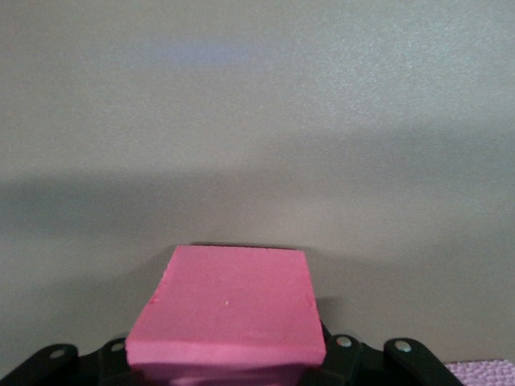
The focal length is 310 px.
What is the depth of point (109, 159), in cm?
14.4
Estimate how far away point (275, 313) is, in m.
0.104
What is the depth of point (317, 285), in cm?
15.6
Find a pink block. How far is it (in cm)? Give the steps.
Pixel: (229, 318)
Endpoints: (140, 316), (318, 316)
Apparent size = 318 - 140 = 178 px
Physical size ≈ 5.8 cm
Distance from the camera = focal length * physical size / apparent size = 310 * 5.8 / 178 = 10.1 cm
